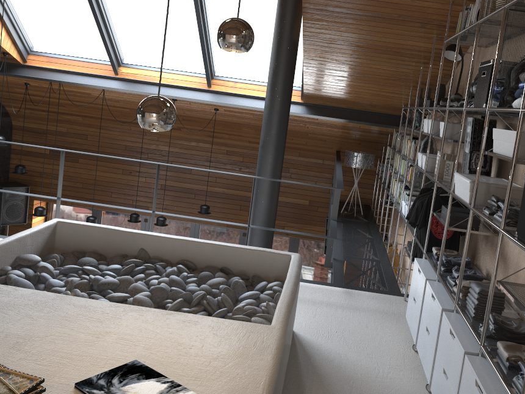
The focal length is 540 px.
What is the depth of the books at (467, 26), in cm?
456.5
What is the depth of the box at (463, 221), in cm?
386.1
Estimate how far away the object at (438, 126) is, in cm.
517.4
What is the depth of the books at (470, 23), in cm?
438.3
